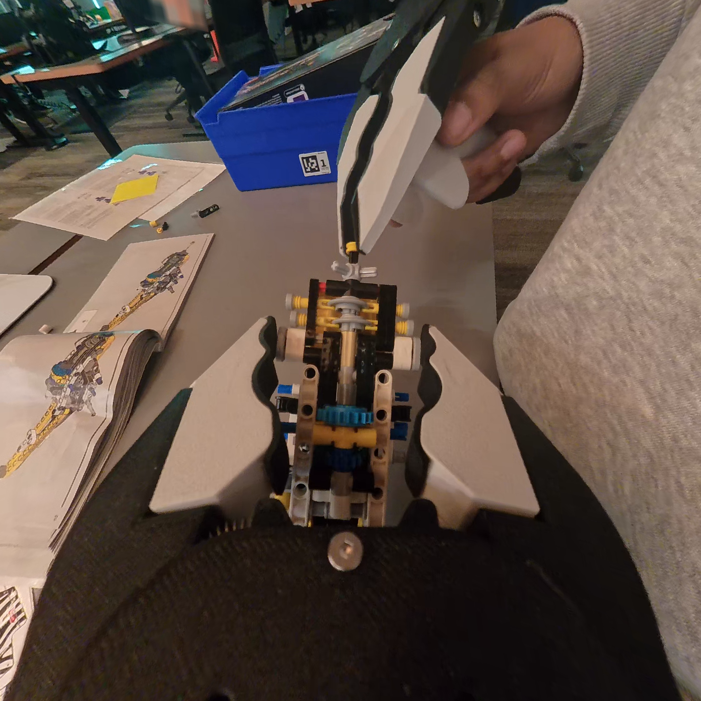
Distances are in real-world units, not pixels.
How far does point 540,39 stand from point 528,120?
0.108 ft

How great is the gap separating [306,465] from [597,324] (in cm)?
14.5

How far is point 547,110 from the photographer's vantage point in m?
0.168

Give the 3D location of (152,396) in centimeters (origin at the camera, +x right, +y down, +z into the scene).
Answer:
(-17.4, 4.1, 25.9)

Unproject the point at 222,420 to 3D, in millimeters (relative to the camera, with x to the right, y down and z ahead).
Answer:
(-35, 19, 79)

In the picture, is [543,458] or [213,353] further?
[213,353]

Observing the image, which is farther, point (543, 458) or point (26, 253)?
point (26, 253)

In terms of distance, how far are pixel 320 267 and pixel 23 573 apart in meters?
0.328

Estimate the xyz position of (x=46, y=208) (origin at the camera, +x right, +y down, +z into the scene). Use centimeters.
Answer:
(-54.0, -25.3, 52.3)

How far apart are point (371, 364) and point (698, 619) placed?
128mm

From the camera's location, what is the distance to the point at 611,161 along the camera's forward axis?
0.427 ft

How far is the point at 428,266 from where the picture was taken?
30.8 cm

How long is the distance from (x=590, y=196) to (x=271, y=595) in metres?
0.194

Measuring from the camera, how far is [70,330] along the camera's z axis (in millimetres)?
318

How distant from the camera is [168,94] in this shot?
3913 millimetres

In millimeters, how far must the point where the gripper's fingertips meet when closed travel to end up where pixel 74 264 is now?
466

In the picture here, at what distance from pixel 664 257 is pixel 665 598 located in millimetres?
118

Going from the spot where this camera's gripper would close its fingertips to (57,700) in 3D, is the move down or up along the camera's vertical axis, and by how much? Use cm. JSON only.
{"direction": "down", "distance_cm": 5.9}

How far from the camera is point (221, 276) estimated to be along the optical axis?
347mm

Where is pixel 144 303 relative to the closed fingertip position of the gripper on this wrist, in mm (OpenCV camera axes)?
(-232, -38, 179)

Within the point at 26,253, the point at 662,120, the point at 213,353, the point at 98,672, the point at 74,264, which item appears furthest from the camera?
the point at 26,253

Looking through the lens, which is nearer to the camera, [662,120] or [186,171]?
[662,120]

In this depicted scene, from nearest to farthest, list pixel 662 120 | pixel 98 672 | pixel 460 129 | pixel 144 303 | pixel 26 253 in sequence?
pixel 98 672, pixel 662 120, pixel 460 129, pixel 144 303, pixel 26 253

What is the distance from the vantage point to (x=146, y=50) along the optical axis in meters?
1.716

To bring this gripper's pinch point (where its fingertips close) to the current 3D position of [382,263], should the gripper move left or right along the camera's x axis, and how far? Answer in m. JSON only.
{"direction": "right", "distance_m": 0.034}

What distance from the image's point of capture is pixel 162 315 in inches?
12.38

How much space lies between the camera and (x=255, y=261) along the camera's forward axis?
353mm
